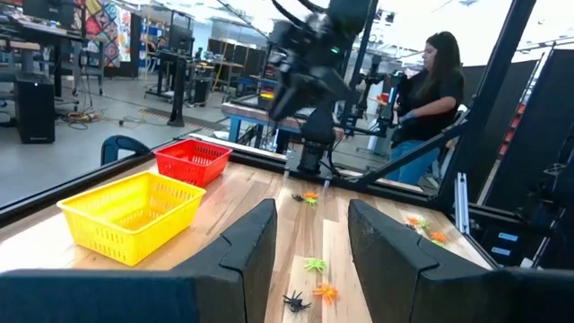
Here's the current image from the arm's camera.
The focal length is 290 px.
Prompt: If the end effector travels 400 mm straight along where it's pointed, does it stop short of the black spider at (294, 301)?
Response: no

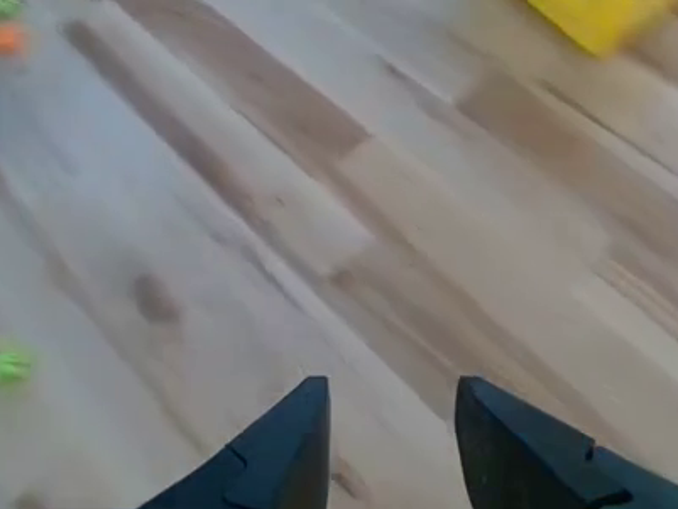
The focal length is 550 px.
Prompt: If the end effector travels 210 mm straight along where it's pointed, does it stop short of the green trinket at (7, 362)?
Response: no

